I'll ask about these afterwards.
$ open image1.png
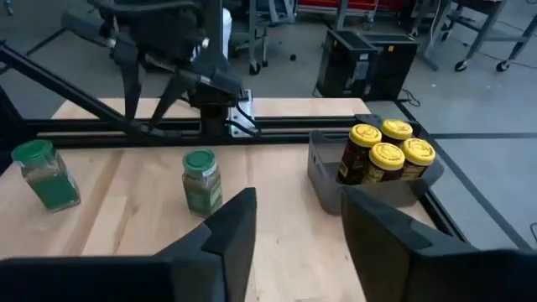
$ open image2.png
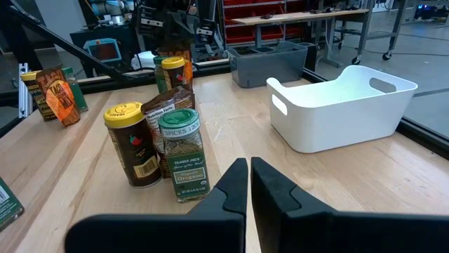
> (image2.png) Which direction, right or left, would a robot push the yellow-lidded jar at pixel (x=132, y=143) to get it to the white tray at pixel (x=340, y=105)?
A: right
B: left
A
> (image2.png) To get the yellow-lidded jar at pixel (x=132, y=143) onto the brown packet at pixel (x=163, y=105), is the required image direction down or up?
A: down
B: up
B
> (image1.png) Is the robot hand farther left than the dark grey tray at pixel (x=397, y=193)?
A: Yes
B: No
A
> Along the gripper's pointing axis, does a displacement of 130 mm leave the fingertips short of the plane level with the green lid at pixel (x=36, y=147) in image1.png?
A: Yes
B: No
A
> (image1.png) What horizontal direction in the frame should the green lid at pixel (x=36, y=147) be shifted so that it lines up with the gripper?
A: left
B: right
B
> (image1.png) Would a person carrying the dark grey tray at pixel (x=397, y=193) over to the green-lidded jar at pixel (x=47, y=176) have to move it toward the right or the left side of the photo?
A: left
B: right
A
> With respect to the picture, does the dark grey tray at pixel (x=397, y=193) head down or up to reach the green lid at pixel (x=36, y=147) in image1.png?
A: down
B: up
B
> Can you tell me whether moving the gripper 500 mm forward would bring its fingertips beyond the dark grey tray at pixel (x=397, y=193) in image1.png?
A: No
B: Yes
B
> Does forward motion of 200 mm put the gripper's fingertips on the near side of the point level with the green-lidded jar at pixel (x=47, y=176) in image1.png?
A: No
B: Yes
B
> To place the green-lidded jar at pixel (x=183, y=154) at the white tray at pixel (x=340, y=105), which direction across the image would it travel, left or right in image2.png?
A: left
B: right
B
